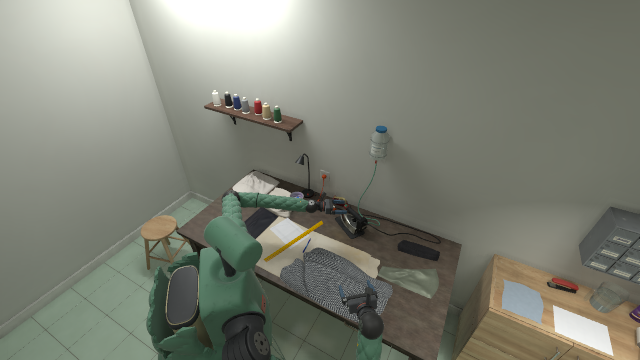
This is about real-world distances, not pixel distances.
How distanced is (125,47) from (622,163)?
10.985ft

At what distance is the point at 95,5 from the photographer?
220.3 cm

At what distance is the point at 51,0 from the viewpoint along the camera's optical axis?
198.3 centimetres

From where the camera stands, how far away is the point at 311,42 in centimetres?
183.0

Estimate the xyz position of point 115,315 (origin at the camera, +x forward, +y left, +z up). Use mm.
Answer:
(2457, 1671, -1107)

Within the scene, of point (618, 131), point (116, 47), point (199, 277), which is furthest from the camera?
point (116, 47)

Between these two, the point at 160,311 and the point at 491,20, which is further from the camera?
the point at 491,20

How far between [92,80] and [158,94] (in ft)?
1.869

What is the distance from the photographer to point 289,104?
216.7 cm

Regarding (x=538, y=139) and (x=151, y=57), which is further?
(x=151, y=57)

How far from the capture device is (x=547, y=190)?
1.630m

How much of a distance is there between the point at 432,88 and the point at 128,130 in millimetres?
2562

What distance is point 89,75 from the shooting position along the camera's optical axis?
7.556 ft

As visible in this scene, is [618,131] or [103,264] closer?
[618,131]

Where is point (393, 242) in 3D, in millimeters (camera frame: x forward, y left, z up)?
(2094, -512, -435)

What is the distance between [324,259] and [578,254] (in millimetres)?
1478

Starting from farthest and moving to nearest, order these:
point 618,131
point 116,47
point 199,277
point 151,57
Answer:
1. point 151,57
2. point 116,47
3. point 618,131
4. point 199,277

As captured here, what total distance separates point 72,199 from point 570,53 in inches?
133.31

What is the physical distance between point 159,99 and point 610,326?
368.8cm

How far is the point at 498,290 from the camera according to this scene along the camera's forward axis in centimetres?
178.5

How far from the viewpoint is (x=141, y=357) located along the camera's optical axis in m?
2.209

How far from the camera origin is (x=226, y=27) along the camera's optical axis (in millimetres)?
2073

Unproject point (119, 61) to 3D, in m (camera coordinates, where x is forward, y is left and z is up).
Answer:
(2.461, 1.640, 0.969)
